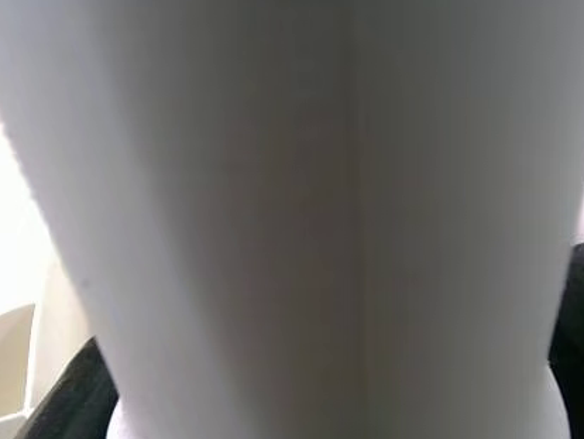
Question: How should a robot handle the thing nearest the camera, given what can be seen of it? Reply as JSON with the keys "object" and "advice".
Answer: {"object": "pale grey object close to the camera", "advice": "Move slowly and grip it gently from both sides, since it hides most of the scene and its material is unclear."}

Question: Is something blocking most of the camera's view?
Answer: Yes, something close to the camera blocks most of the view.

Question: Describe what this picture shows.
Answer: A plain pale grey surface fills most of the frame very close to the camera, with dark shapes at the lower left and right edges and a bright, beige-toned background at the far left.

Question: Where along the depth axis is the point at (333, 242), counting from the camera?
Answer: roughly 0.050 m

Question: Tell me how far into the scene the spot at pixel (388, 379) sits, measured from the camera.
Answer: roughly 0.056 m

